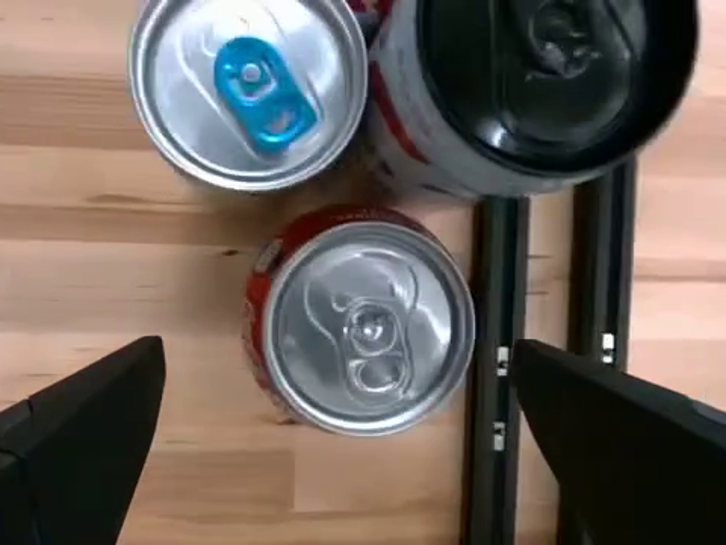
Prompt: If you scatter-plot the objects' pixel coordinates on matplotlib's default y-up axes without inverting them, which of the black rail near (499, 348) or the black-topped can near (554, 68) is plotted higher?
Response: The black rail

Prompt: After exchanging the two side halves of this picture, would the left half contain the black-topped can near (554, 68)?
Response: Yes

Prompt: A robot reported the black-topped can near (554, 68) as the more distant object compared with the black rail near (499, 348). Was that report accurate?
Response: No

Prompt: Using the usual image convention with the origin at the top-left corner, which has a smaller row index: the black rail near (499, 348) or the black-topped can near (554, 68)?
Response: The black-topped can

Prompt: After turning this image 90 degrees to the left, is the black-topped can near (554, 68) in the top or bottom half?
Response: Top

